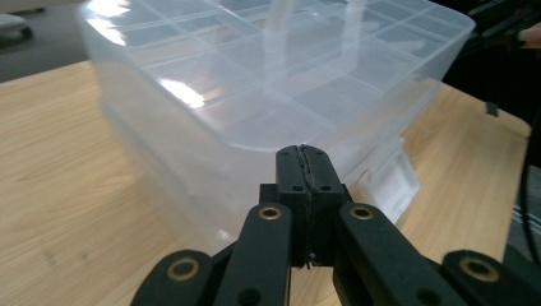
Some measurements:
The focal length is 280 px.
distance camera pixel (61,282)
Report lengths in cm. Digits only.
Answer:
22.1
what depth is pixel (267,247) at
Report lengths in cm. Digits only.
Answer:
6.0
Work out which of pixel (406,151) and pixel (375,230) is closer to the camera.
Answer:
pixel (375,230)
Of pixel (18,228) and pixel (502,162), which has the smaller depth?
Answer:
pixel (18,228)
